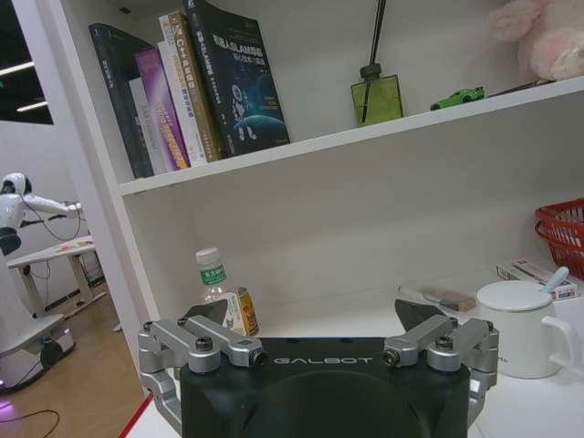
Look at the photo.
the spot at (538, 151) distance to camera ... 27 in
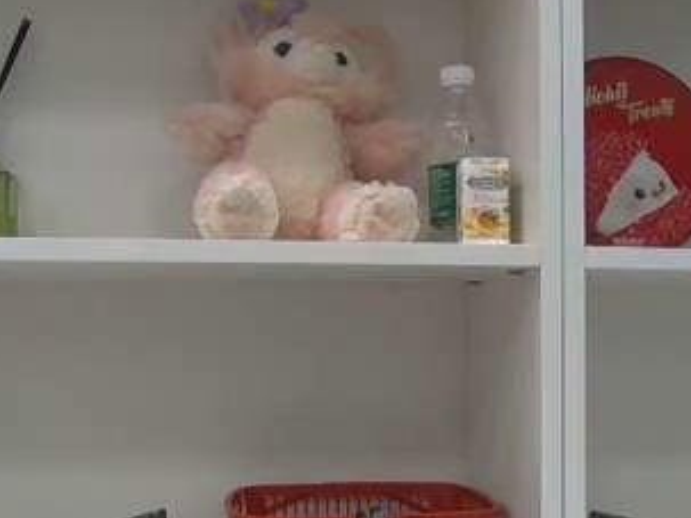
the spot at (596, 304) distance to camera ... 38 in
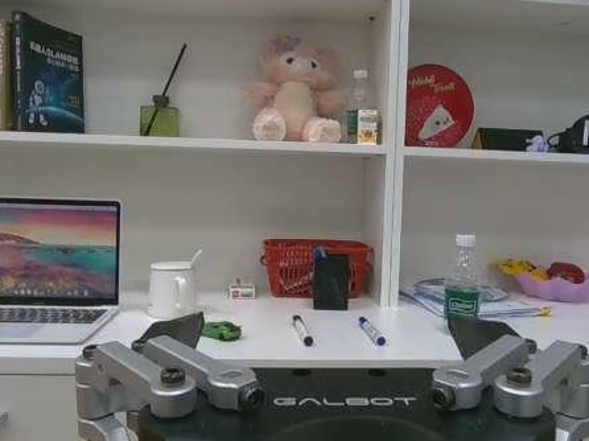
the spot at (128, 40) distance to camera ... 49 in
